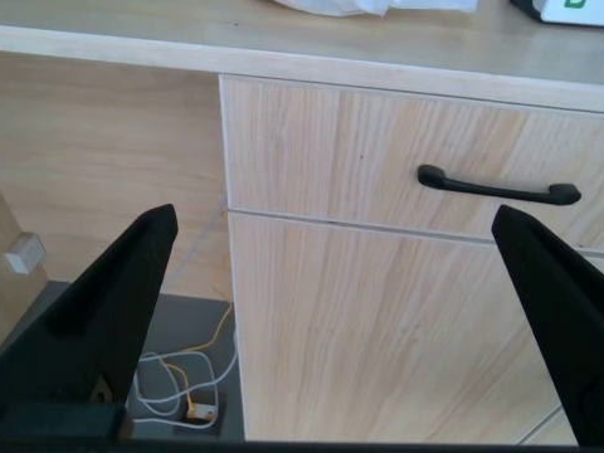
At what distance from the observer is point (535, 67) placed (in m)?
0.294

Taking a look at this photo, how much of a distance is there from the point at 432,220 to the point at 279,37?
194 mm

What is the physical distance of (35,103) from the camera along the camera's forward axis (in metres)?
0.932

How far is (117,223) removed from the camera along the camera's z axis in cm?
114.9

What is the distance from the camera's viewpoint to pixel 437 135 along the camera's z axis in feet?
1.023

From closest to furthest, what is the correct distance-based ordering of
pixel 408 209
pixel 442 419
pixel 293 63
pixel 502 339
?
pixel 293 63 → pixel 408 209 → pixel 502 339 → pixel 442 419

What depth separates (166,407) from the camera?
109.0 cm

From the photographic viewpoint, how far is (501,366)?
1.690 feet

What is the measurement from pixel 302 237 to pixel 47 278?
1236 mm

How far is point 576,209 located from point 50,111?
100.3cm

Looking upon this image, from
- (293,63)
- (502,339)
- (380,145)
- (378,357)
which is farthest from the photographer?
(378,357)

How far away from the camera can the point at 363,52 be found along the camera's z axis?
29.7 centimetres

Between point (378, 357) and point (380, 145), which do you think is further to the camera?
point (378, 357)

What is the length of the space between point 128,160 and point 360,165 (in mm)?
812

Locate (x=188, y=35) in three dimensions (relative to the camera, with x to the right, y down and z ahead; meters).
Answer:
(-0.080, -0.135, 0.304)

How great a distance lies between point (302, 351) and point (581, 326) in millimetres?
478

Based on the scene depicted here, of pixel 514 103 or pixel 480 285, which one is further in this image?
pixel 480 285

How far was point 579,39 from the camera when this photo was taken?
1.116 ft

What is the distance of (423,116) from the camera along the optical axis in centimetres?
30.2

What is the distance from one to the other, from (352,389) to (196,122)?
628mm

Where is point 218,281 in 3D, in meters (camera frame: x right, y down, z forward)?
(-0.247, 0.164, 1.267)

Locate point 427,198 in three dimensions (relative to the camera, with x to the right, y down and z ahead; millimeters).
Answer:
(105, -23, 352)

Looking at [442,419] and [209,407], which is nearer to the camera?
[442,419]
